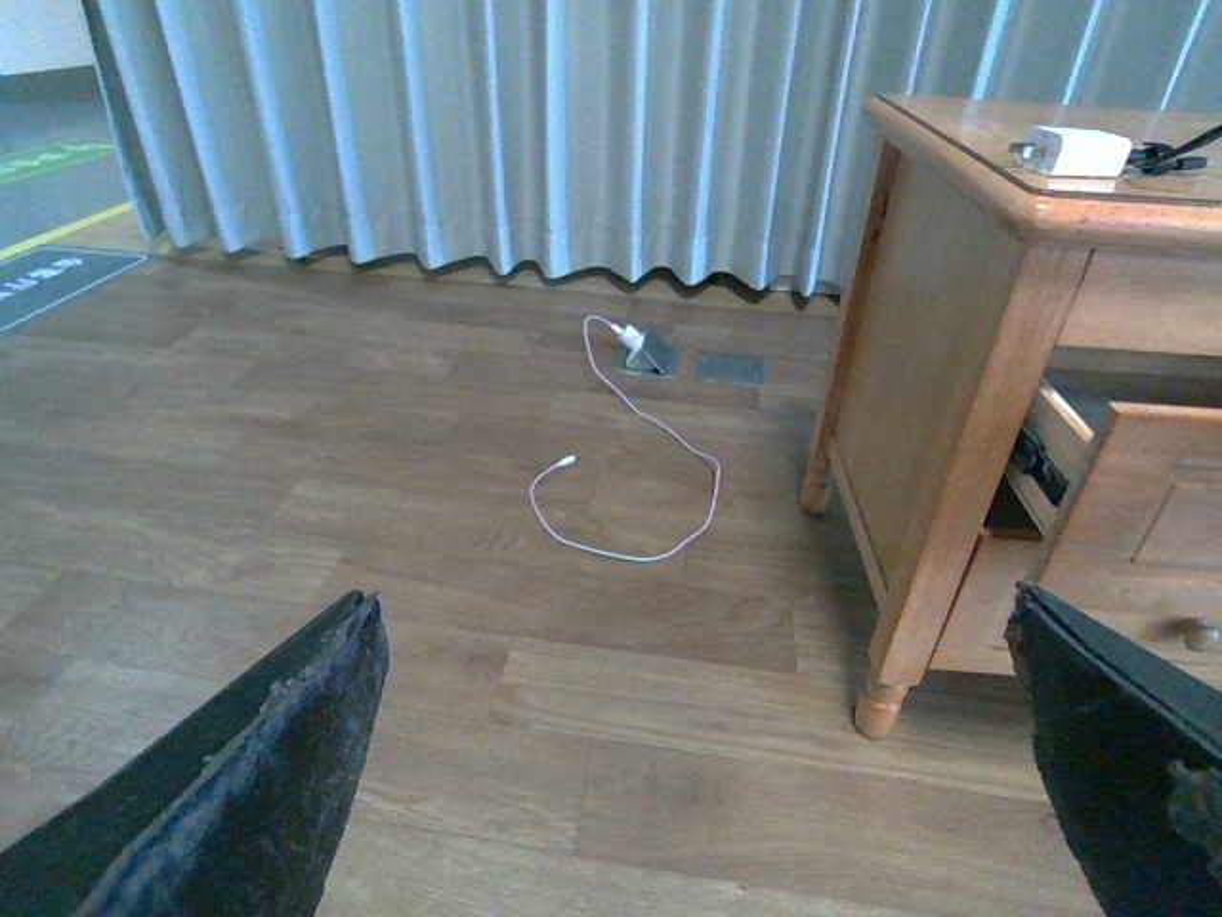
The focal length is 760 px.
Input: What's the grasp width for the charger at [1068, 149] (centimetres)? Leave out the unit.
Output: 3
